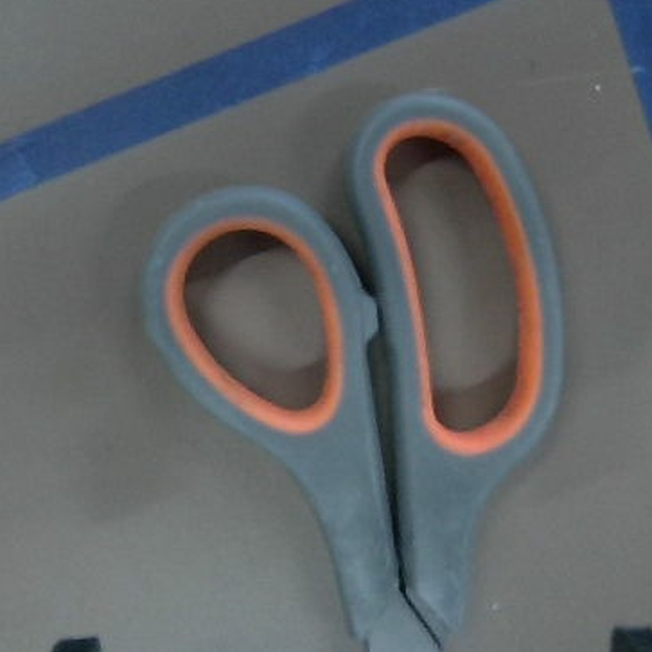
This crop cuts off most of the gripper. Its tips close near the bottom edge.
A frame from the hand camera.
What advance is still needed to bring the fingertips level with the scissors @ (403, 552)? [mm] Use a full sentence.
Projected onto the approach axis, the distance from the fingertips to the scissors @ (403, 552) comes to 7 millimetres.
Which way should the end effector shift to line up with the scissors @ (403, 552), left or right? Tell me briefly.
The scissors @ (403, 552) is positioned to the gripper's right.
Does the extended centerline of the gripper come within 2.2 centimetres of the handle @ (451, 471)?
no
